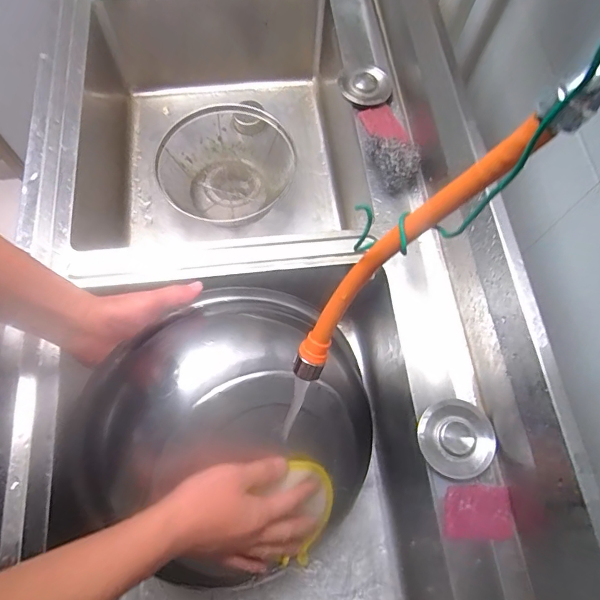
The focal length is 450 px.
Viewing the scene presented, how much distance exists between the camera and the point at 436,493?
48.4 cm

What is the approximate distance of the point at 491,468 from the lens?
0.494 m

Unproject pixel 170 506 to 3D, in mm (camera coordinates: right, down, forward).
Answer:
(-114, 183, 395)

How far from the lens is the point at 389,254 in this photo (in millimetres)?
288

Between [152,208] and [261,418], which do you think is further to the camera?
[152,208]

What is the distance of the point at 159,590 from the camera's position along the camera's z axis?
62.6 cm

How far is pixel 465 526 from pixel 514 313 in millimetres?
231

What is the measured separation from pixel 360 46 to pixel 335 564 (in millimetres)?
805

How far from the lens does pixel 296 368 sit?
341 mm

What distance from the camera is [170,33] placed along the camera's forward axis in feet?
2.825

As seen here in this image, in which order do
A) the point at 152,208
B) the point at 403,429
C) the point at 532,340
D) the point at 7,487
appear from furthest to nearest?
the point at 152,208 → the point at 403,429 → the point at 7,487 → the point at 532,340

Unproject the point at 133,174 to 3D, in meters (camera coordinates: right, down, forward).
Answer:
(-0.326, -0.244, 0.873)

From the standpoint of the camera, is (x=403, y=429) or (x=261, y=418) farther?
(x=403, y=429)

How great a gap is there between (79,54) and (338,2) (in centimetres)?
44.4

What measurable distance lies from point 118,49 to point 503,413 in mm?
905

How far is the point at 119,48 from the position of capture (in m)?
0.852

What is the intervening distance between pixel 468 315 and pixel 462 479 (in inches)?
7.31

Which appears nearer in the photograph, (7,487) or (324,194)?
(7,487)

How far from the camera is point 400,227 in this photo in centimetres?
27.2

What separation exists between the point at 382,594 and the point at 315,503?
0.241 metres

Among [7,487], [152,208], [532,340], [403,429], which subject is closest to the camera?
[532,340]

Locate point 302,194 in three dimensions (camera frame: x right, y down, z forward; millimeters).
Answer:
(5, -206, 874)

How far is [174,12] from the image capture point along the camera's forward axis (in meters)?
0.835
